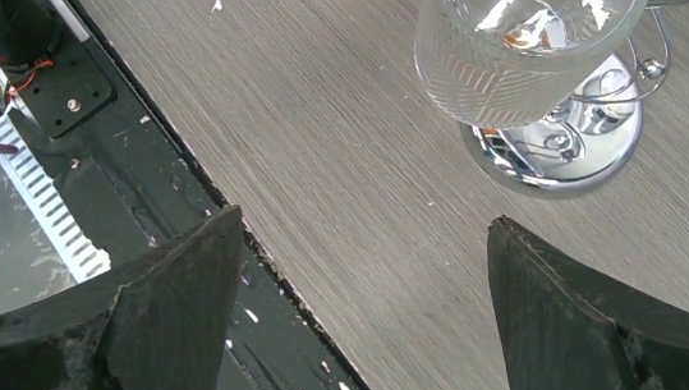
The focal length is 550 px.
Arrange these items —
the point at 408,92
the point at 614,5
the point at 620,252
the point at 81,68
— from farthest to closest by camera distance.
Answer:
the point at 81,68 → the point at 408,92 → the point at 620,252 → the point at 614,5

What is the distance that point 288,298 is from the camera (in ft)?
1.469

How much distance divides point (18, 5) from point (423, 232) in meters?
0.370

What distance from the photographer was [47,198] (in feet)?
1.592

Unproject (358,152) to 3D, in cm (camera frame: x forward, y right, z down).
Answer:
(46.5, 1.2, -3.6)

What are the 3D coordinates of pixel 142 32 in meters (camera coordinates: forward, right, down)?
(0.513, -0.187, -0.151)

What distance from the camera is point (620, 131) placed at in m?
0.426

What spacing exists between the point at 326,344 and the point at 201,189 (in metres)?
0.165

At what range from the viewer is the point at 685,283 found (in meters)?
0.414

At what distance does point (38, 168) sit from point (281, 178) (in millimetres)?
216

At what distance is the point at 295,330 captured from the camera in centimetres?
44.0

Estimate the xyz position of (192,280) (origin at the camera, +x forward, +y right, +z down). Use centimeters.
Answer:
(11.3, -3.0, 1.7)

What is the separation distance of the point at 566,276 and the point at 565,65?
0.086 metres

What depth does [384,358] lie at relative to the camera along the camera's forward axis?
429 millimetres

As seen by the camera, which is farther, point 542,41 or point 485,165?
point 485,165

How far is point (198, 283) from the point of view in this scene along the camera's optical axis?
0.117 m

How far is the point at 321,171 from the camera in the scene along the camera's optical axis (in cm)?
46.6

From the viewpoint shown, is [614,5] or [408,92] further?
[408,92]

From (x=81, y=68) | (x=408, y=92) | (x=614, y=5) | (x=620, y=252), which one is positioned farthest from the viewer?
(x=81, y=68)

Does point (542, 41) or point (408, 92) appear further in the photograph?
point (408, 92)

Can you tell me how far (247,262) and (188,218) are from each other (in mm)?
64

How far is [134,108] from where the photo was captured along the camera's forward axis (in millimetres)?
495

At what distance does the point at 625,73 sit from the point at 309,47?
0.269 m
